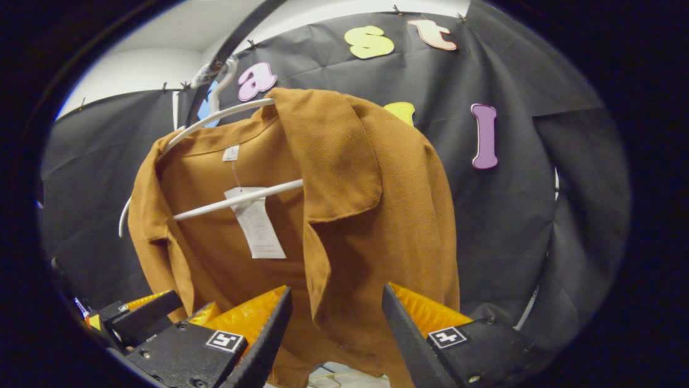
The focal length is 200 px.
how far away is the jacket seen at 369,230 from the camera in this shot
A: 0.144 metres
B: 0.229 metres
A: 0.144 metres

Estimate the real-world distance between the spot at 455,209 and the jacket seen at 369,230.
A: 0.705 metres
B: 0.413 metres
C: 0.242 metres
A: 0.705 metres

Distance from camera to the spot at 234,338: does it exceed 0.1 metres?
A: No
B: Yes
A: No

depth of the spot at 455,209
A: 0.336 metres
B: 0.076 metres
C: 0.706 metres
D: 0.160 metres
C: 0.706 metres

